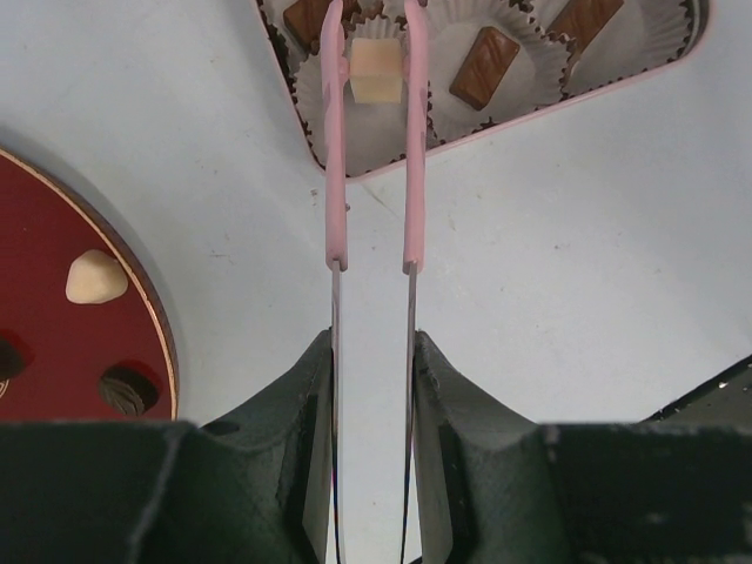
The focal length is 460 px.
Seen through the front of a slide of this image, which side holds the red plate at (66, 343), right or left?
left
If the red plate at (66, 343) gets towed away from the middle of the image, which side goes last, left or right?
right
